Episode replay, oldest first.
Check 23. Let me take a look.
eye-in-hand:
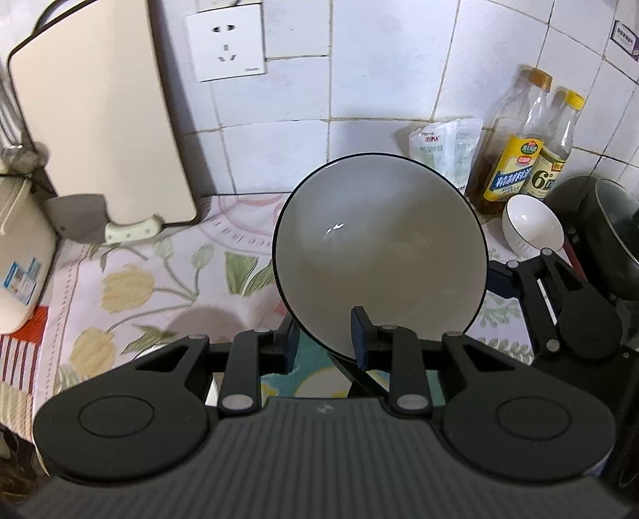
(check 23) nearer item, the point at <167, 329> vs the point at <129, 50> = The point at <129, 50>
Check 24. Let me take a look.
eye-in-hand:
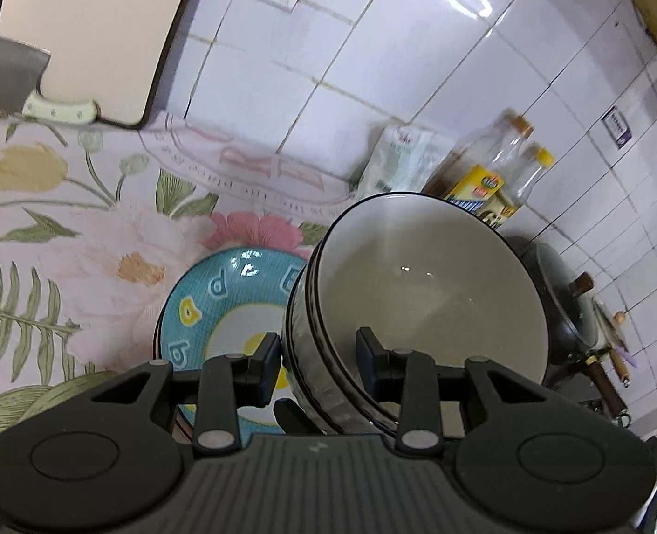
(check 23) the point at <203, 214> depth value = 44.2 cm
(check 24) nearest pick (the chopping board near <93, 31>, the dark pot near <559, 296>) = The chopping board
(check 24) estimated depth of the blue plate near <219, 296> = 28.9 cm
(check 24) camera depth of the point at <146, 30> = 28.5 cm
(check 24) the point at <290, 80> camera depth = 41.3 cm
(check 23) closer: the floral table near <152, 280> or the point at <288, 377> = The point at <288, 377>
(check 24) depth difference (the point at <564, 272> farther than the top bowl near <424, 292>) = 42.0 cm
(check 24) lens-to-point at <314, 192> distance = 49.3 cm
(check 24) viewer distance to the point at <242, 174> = 43.4 cm
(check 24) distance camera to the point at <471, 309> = 19.4 cm
